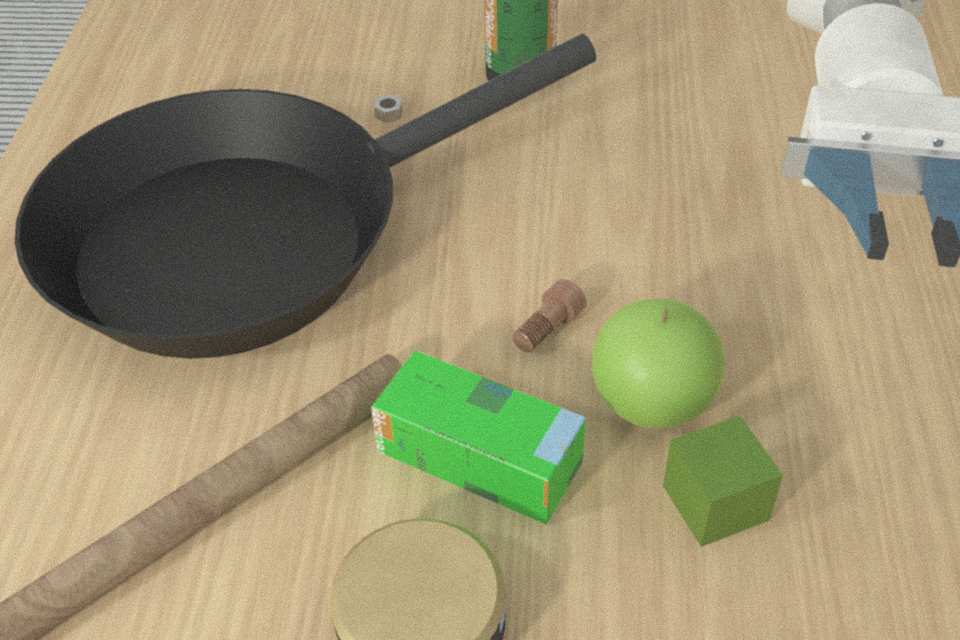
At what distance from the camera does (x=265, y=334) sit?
0.680 m

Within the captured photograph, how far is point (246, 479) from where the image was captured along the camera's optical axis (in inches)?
24.07

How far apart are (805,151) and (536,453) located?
0.203 m

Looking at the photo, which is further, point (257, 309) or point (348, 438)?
point (257, 309)

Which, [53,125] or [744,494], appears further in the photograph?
[53,125]

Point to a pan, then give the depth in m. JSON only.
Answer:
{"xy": [230, 210], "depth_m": 0.785}

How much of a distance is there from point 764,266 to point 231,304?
345mm

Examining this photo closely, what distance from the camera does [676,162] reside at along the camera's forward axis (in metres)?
0.815

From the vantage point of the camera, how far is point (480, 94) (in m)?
0.778

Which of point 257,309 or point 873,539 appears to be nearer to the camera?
point 873,539

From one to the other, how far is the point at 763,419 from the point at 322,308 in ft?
0.895

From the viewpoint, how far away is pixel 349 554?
0.563m

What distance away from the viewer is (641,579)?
0.588 metres

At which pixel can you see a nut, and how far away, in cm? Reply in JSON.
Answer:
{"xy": [388, 108], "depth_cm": 86.5}

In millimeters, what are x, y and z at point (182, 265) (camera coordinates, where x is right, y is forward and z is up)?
(-196, 748, 36)

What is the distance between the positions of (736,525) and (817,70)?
25.7cm

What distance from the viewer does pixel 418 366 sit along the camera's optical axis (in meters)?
0.635

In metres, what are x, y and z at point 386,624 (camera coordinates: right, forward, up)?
(-0.044, 0.535, -0.143)

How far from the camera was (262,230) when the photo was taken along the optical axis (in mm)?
770
